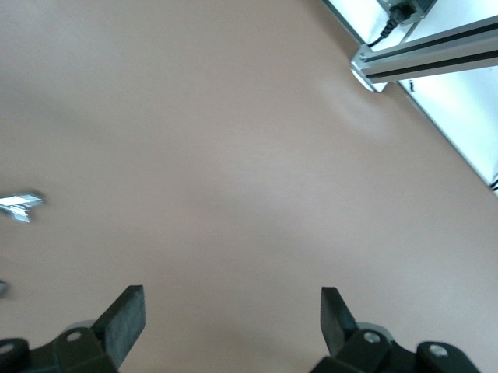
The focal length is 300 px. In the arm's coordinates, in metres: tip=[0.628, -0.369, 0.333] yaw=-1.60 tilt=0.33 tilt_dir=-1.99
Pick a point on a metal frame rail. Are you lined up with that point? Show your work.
Metal frame rail: at (429, 50)
Going straight down, the gripper lands at: (181, 188)
Gap right in the picture ≈ 0.305 m
Gap up in the picture ≈ 0.184 m
Picture right, in the arm's axes = (cos(yaw), sin(yaw)) = (cos(-1.60), sin(-1.60)) = (-0.029, -1.000)
Picture up, in the arm's axes = (-sin(yaw), cos(yaw)) = (1.000, -0.029)
Move = gap right × picture right + gap up × picture up = 0.305 × (-0.029, -1.000) + 0.184 × (1.000, -0.029) = (0.175, -0.310) m
Target = tip + move = (0.628, -0.369) + (0.175, -0.310) = (0.803, -0.679) m
Distance to move = √(0.175² + (-0.310)²) = 0.356 m
Lined up (within 0.02 m)? 0.356 ≥ 0.02, so no
